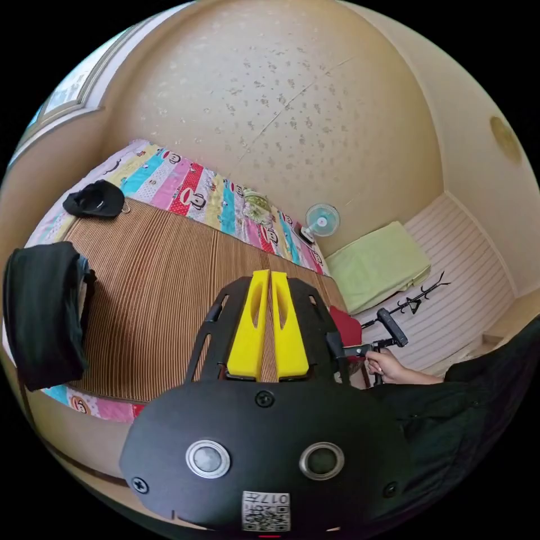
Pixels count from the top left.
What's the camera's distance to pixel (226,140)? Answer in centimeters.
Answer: Around 102.1 centimeters.
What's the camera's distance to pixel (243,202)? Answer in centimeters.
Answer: Around 128.8 centimeters.
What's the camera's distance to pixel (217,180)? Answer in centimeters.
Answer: Around 119.0 centimeters.
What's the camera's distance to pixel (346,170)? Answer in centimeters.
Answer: Around 136.3 centimeters.
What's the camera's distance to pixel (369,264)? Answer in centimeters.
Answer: Around 220.5 centimeters.
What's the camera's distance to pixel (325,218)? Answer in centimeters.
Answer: Around 154.1 centimeters.
